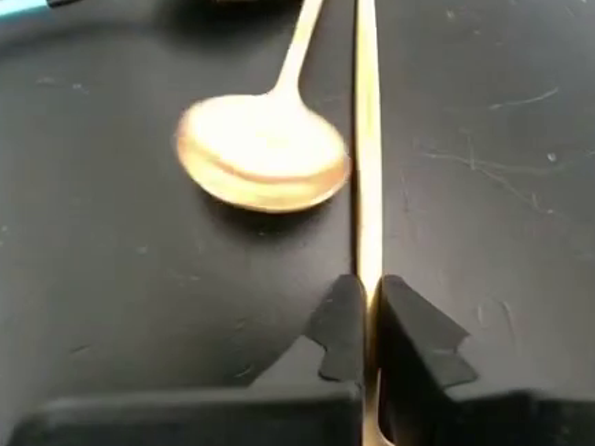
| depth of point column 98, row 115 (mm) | 106 |
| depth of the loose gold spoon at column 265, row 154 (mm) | 100 |
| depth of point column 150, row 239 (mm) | 100 |
